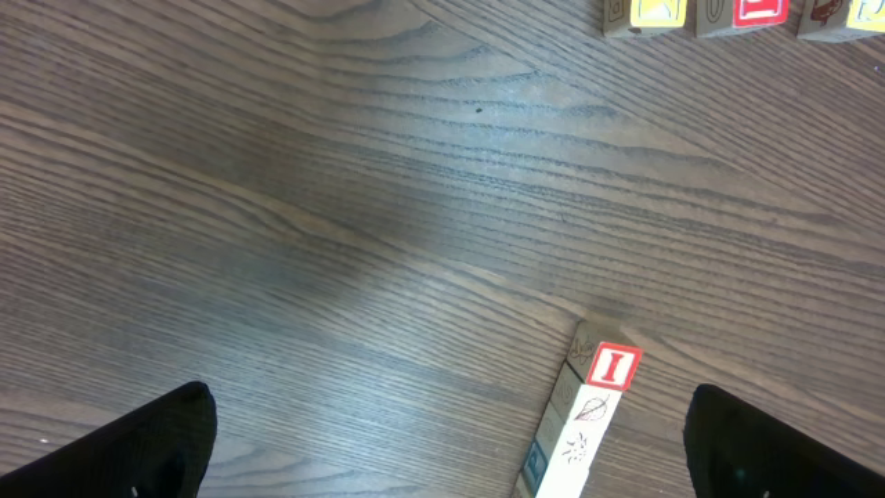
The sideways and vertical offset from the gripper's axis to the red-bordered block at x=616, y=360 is 0.106 m right and 0.110 m down.
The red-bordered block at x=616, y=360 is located 0.212 m from the end effector's fingertips.
